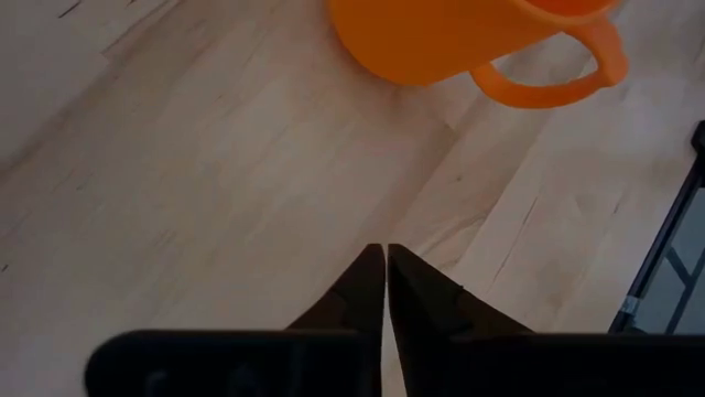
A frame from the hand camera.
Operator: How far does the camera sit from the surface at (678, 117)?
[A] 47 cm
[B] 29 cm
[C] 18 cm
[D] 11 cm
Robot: [B]
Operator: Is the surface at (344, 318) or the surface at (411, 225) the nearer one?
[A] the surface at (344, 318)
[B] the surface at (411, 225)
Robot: [A]
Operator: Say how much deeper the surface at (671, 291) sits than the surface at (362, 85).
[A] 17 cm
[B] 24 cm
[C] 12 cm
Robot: [C]
